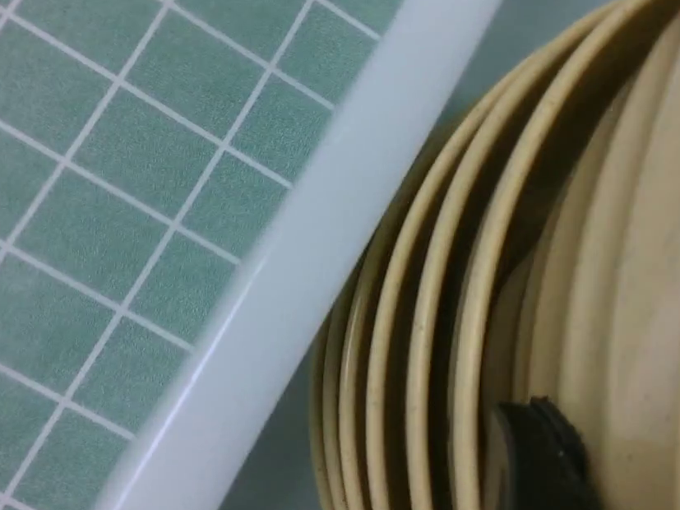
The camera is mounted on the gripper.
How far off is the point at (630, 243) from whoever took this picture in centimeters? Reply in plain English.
10.5 cm.
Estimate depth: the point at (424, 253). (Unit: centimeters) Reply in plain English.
The camera is 15.0 cm from the point at (424, 253).
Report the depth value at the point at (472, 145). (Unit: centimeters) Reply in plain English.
Its depth is about 14.9 cm.
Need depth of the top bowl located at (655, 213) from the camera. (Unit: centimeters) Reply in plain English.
Roughly 10.3 cm.
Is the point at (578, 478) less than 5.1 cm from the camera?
no
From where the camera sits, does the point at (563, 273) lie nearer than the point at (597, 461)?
no
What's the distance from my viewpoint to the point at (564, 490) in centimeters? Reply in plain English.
Somewhere near 9.3 cm.
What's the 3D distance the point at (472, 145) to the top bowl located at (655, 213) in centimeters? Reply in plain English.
The distance is about 5.2 cm.
